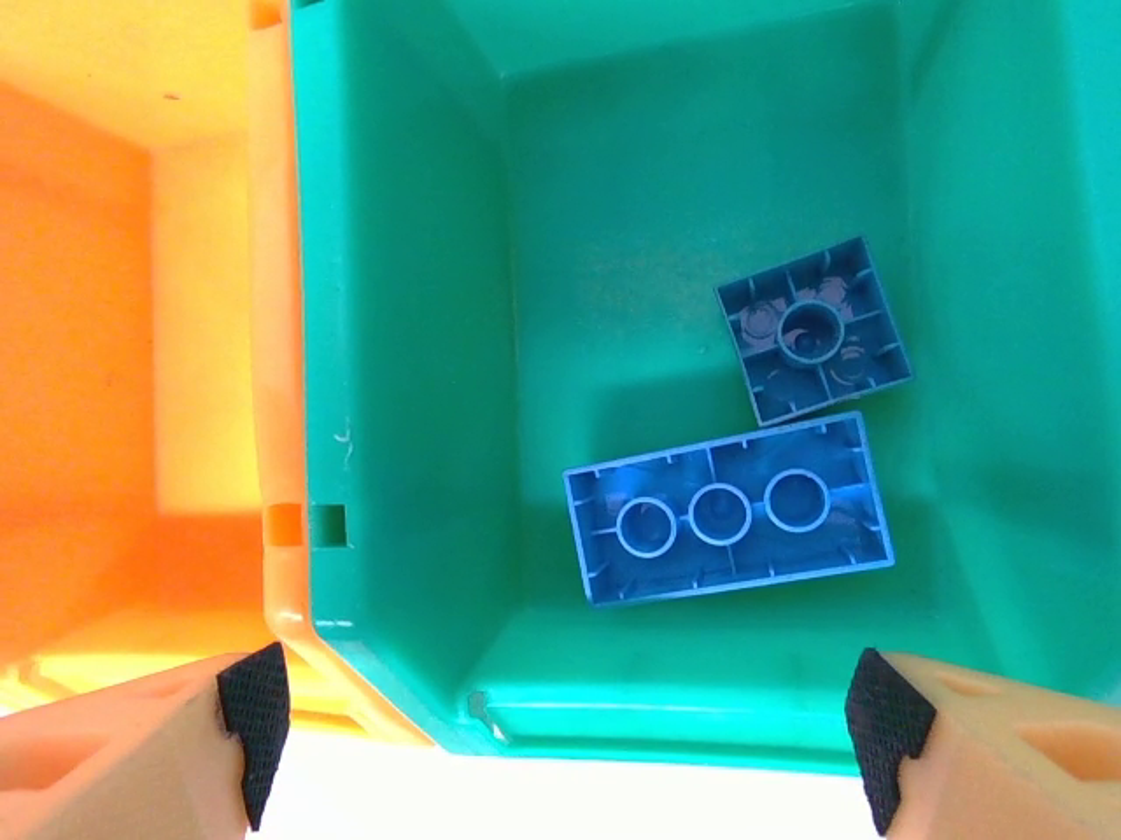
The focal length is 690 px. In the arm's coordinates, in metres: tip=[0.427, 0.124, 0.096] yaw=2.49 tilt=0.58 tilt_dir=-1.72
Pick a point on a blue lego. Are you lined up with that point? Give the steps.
Blue lego: pixel (773, 506)
Spot straight below the gripper: (642, 605)
Gap right in the picture ≈ 0.026 m
Gap up in the picture ≈ 0.021 m
Picture right, in the arm's axes = (cos(yaw), sin(yaw)) = (cos(2.49), sin(2.49)) = (-0.795, 0.606)
Picture up, in the arm's axes = (-sin(yaw), cos(yaw)) = (-0.606, -0.795)
Move = gap right · picture right + gap up · picture up = 0.026 · (-0.795, 0.606) + 0.021 · (-0.606, -0.795) = (-0.033, -0.001) m
Target = tip + move = (0.427, 0.124) + (-0.033, -0.001) = (0.394, 0.123) m
Length of the move = √((-0.033)² + (-0.001)²) = 0.033 m
Lined up (within 0.02 m)? 0.033 ≥ 0.02, so no
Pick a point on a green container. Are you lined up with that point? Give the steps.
Green container: pixel (538, 179)
Spot straight below the gripper: (642, 605)
Gap right in the picture ≈ -0.031 m
Gap up in the picture ≈ 0.106 m
Picture right, in the arm's axes = (cos(yaw), sin(yaw)) = (cos(2.49), sin(2.49)) = (-0.795, 0.606)
Picture up, in the arm's axes = (-sin(yaw), cos(yaw)) = (-0.606, -0.795)
Move = gap right · picture right + gap up · picture up = -0.031 · (-0.795, 0.606) + 0.106 · (-0.606, -0.795) = (-0.040, -0.103) m
Target = tip + move = (0.427, 0.124) + (-0.040, -0.103) = (0.387, 0.021) m
Length of the move = √((-0.040)² + (-0.103)²) = 0.110 m
Lined up (within 0.02 m)? 0.110 ≥ 0.02, so no
